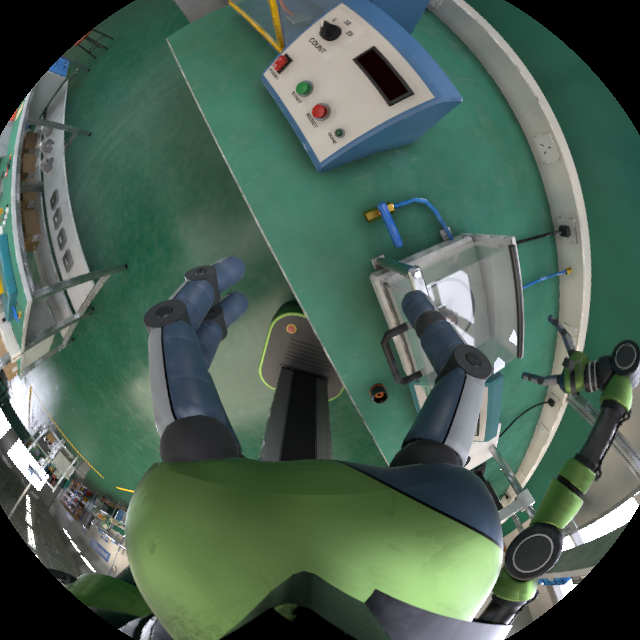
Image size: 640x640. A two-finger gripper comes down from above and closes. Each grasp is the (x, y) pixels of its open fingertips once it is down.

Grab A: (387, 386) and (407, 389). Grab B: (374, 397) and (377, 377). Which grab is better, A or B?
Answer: B

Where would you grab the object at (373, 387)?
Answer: [[365, 384], [388, 390]]

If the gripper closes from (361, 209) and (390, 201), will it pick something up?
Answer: No

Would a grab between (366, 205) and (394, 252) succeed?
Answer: No

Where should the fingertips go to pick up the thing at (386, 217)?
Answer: [[370, 231], [397, 216]]

